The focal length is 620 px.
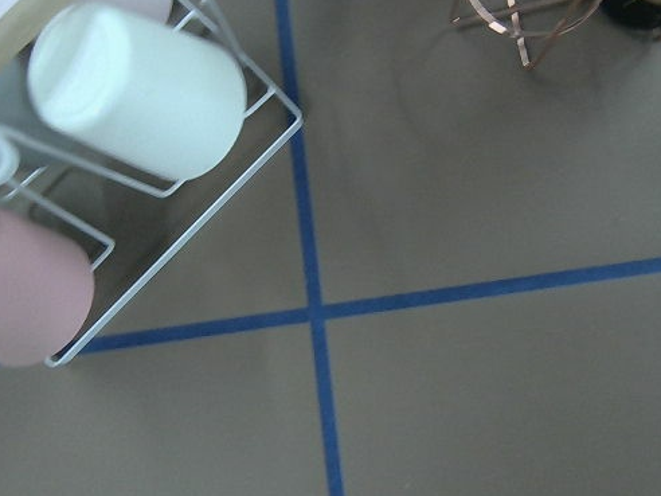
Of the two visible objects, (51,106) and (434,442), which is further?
(434,442)

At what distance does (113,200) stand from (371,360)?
0.20 m

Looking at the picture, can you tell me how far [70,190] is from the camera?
0.43 meters

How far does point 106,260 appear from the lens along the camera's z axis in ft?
1.39

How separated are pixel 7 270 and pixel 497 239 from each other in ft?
0.93

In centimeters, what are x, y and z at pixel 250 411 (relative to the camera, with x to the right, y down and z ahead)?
(-5.2, 10.6, 41.0)

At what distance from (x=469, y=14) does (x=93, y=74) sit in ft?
0.85

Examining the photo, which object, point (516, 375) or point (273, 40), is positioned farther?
point (273, 40)

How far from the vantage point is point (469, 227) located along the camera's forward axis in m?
0.41

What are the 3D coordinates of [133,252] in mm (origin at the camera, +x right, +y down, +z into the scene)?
(-131, 3, 423)

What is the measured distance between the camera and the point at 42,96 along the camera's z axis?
275 mm

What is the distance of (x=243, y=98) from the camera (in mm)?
329

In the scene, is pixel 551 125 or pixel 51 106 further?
pixel 551 125

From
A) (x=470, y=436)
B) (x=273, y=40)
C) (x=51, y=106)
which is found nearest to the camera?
(x=51, y=106)

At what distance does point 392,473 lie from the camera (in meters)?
0.40

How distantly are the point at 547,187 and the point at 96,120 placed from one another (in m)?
0.28

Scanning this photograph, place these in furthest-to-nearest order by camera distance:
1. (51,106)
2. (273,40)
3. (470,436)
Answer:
(273,40), (470,436), (51,106)

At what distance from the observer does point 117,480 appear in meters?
0.41

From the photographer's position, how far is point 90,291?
36.2 centimetres

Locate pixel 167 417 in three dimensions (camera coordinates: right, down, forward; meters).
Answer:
(-0.106, 0.110, 0.413)

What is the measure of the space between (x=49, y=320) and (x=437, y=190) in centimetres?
24.5

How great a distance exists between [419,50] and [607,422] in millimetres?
273

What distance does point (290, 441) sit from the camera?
407mm
